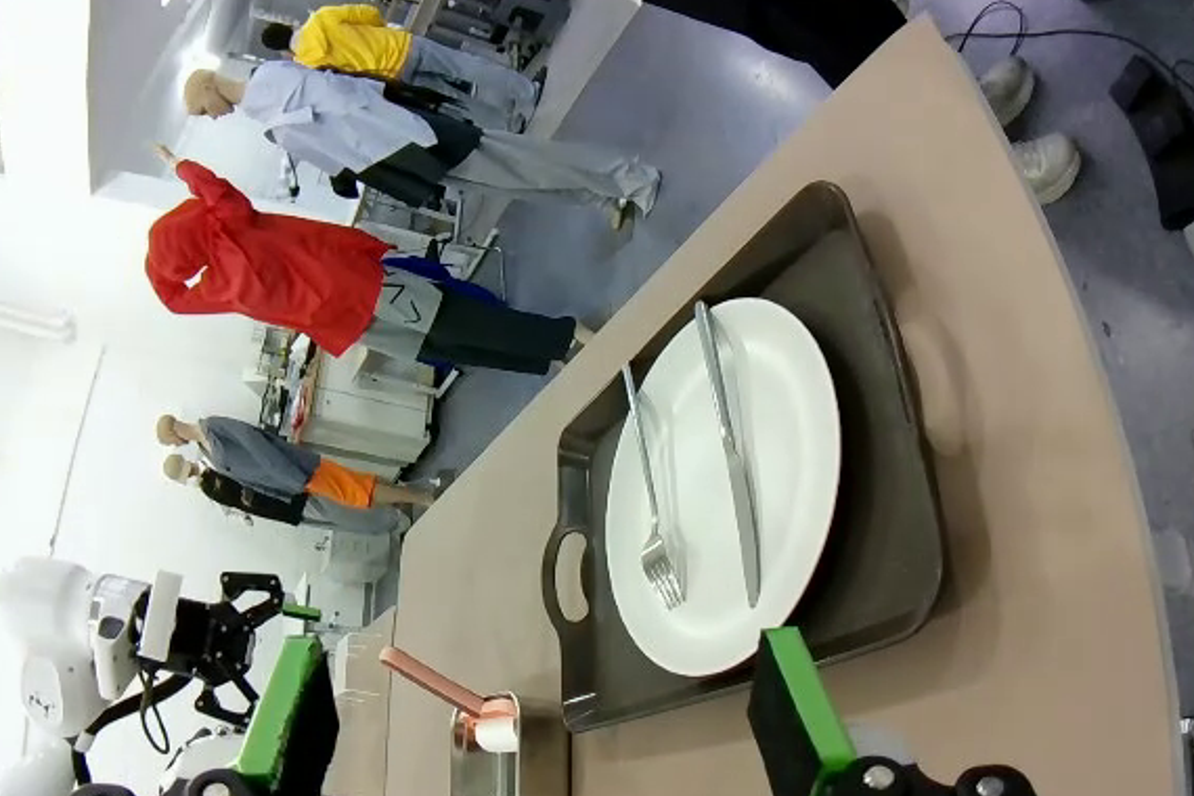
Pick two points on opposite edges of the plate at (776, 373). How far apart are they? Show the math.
True size: about 25.4 cm
Edge pixels: (682, 672), (764, 300)
Size in pixels = sqrt((764 - 682)^2 + (672 - 300)^2) = 381 px
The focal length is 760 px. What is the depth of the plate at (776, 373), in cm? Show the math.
Distance from the camera = focal length * true size / size in pixels = 760 * 25.4 / 381 = 50.7 cm
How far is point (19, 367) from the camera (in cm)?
444.9
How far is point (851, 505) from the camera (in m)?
0.408
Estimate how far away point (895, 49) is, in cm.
42.3
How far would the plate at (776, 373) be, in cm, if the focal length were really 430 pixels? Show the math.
Distance from the camera = focal length * true size / size in pixels = 430 * 25.4 / 381 = 28.7 cm
